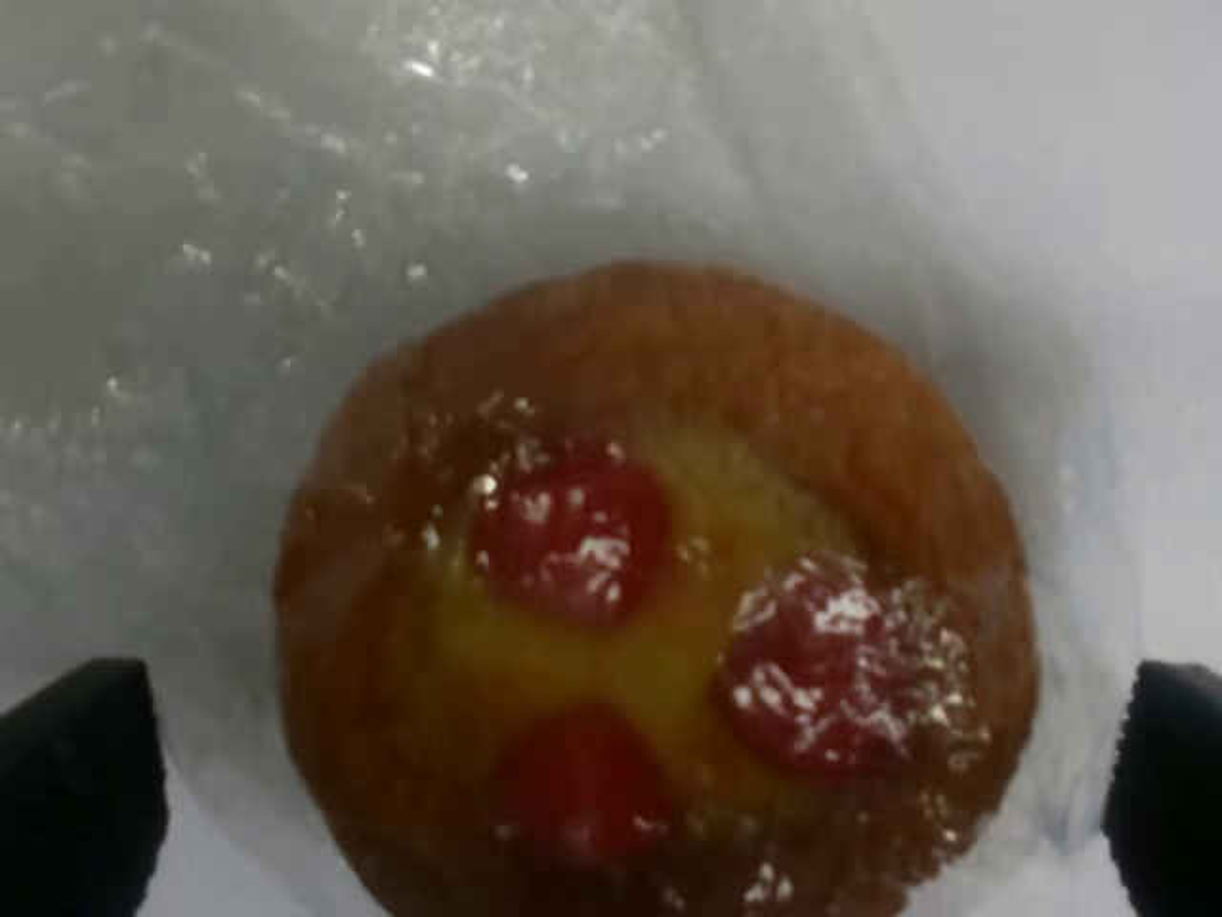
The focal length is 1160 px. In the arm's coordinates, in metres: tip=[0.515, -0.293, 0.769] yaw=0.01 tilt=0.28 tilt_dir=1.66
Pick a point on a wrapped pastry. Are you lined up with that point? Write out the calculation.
Wrapped pastry: at (659, 593)
Where the gripper would land: (639, 748)
Error right in the image ≈ 0.001 m
Error up in the image ≈ 0.019 m
Image right, in the arm's axes = (cos(yaw), sin(yaw)) = (cos(0.01), sin(0.01)) = (1.000, 0.010)
Image up, in the arm's axes = (-sin(yaw), cos(yaw)) = (-0.010, 1.000)
Move = error right × image right + error up × image up = 0.001 × (1.000, 0.010) + 0.019 × (-0.010, 1.000) = (0.001, 0.019) m
Goal = tip + move = (0.515, -0.293) + (0.001, 0.019) = (0.516, -0.274) m
Length of the move = √(0.001² + 0.019²) = 0.019 m
Lined up (within 0.02 m)? 0.019 < 0.02, so yes
